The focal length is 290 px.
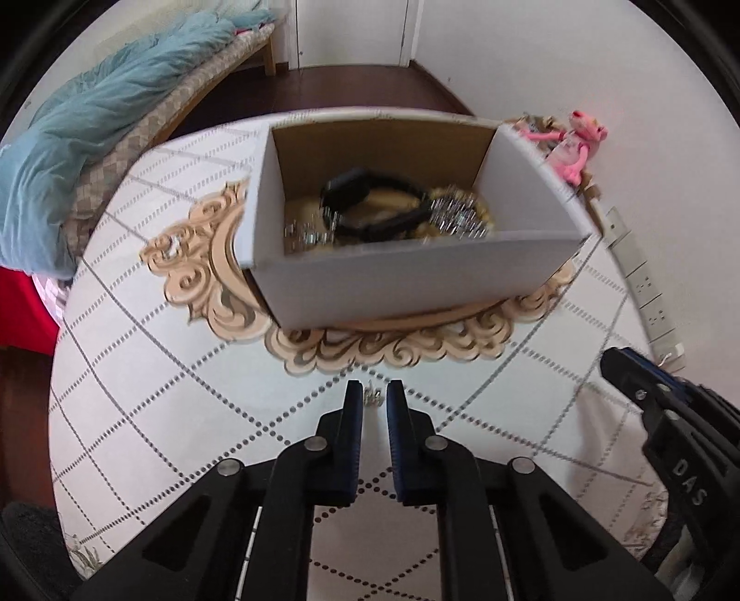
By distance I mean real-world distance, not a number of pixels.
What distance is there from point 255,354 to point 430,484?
12.7cm

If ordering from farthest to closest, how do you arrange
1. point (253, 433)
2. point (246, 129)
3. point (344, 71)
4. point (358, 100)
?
1. point (344, 71)
2. point (358, 100)
3. point (246, 129)
4. point (253, 433)

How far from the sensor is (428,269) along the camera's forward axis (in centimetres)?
12.7

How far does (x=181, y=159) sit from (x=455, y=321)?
34.3 cm

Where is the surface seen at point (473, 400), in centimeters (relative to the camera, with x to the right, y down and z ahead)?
(6.0, 5.0, 15.4)

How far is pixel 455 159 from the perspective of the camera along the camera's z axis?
20.1cm

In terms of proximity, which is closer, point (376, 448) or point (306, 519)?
point (306, 519)

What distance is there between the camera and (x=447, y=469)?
6.4 centimetres

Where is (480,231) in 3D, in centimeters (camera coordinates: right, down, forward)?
(8.4, -6.4, 20.3)

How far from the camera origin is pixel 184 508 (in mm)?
43

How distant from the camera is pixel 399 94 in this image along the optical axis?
1.283 m

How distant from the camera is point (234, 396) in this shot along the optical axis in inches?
5.72

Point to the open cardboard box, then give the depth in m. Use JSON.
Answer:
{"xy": [407, 287], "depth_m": 0.140}

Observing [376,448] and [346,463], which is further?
[376,448]

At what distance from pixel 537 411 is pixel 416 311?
103mm

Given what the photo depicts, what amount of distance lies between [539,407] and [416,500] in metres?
0.133

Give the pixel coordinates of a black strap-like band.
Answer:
[370, 204]

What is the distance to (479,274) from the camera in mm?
143

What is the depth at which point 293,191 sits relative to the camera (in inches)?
7.94
